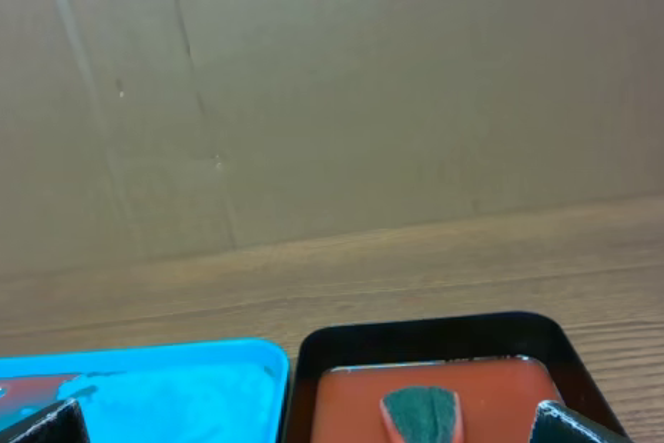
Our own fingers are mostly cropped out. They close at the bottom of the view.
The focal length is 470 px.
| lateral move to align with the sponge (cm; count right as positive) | +7 |
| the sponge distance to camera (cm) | 29 |
